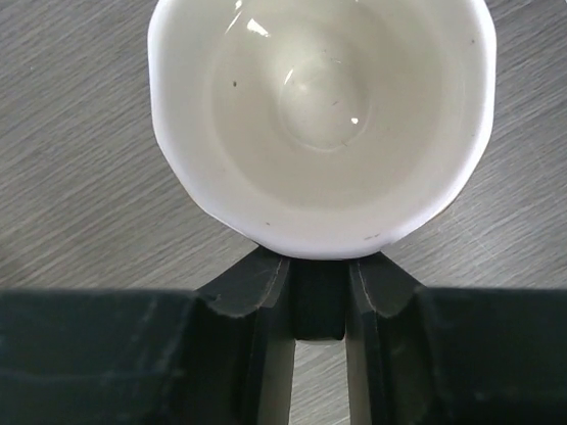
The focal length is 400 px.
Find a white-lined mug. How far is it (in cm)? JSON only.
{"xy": [384, 90], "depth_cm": 11.9}
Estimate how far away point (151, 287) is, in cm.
21.6
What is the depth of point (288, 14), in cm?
11.0
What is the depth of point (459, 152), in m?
0.10
